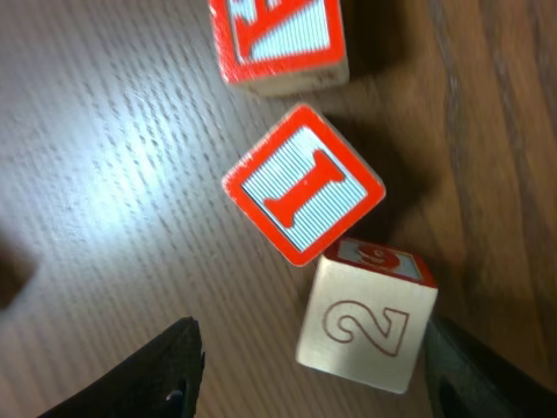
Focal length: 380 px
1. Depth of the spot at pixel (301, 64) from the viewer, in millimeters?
86 mm
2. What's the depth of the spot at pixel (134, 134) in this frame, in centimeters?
13.1 cm
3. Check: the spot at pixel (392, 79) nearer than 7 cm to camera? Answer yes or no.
no
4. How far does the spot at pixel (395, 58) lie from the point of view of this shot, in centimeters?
10.9 cm
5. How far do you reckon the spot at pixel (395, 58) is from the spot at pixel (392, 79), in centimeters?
0.6 cm
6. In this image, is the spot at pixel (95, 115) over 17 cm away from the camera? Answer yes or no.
no
